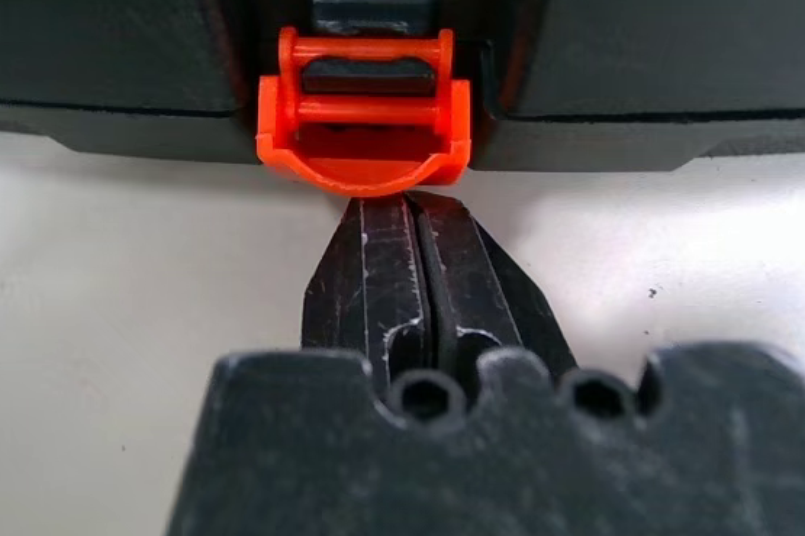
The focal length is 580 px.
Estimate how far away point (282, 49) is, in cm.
7.0
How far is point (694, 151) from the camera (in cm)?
9.0
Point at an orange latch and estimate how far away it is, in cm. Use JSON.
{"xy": [350, 145], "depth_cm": 7.8}
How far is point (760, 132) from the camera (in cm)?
8.5
